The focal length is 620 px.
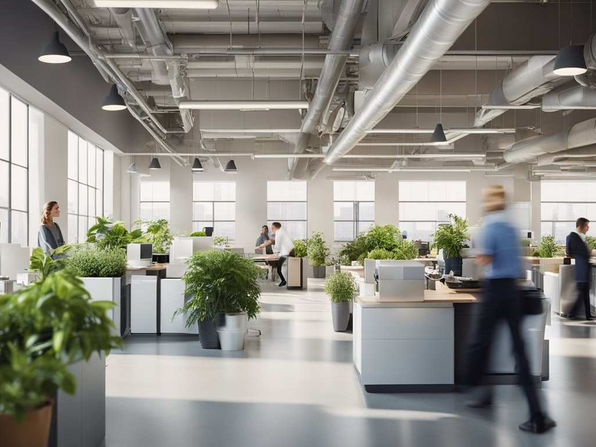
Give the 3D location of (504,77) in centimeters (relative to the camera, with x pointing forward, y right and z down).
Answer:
(890, 299, -211)

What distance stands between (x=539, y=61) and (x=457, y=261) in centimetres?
271

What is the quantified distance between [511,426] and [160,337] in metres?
5.20

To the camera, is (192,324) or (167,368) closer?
(167,368)

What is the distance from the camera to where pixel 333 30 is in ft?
23.8

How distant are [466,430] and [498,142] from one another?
1325 centimetres

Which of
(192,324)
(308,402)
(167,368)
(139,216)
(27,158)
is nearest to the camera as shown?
(308,402)

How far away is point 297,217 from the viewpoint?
72.5ft

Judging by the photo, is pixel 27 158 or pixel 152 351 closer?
pixel 152 351

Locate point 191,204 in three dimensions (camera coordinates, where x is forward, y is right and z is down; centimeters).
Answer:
(2135, -366, -65)

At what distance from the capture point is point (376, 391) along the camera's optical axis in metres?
5.48

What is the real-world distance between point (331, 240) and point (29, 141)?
41.3ft

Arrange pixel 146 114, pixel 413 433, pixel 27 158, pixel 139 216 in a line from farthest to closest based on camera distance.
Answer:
pixel 139 216 > pixel 146 114 > pixel 27 158 > pixel 413 433

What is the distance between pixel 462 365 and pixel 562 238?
18.5 meters

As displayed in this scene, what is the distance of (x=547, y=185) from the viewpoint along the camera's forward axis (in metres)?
22.4

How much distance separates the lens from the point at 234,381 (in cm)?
597

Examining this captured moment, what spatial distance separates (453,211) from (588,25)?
1419cm

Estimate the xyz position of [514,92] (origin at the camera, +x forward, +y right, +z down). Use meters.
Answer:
(8.52, 3.01, -1.81)

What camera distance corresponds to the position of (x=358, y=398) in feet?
17.4

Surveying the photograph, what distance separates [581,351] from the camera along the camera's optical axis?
290 inches

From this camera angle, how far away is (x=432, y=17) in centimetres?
515

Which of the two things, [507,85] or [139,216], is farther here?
[139,216]

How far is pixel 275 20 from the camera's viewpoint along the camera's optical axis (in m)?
9.49
